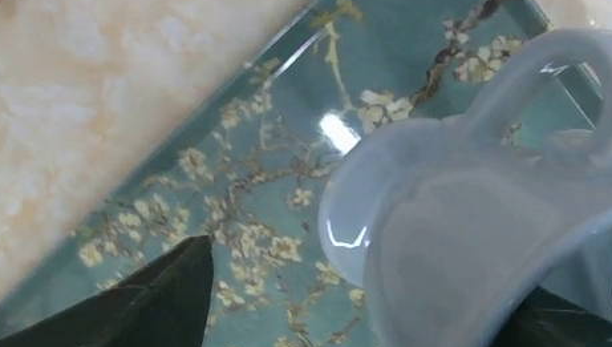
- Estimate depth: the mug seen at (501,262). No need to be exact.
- 0.11 m.
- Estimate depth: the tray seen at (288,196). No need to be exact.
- 0.29 m.
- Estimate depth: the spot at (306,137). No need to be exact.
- 0.28 m.
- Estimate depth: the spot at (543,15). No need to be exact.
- 0.21 m.
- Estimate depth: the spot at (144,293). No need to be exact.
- 0.11 m.
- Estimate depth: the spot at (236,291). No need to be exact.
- 0.33 m.
